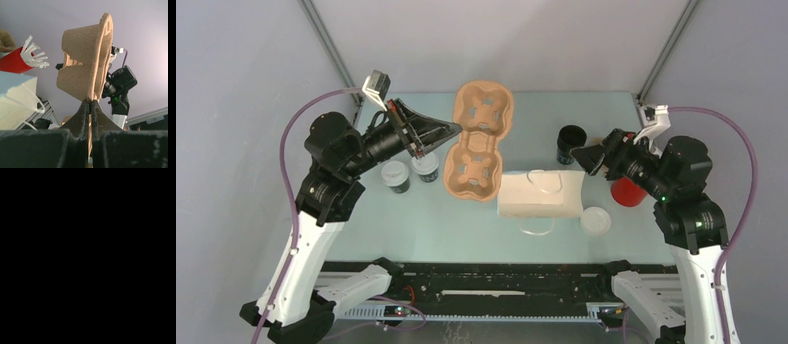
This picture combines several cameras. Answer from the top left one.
Which object has the greater depth, the point at 48,48 or the carrier at 86,59? Return JSON. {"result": "point at 48,48"}
Which of these is closer to the viewer: the point at 48,56 or the point at 125,77? Return JSON. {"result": "point at 125,77"}
Check which of the point at 99,113 and the point at 5,31 is farther from the camera. Return JSON. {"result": "point at 5,31"}
Give me the depth of the point at 159,32. [m] Return JSON. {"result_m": 0.719}
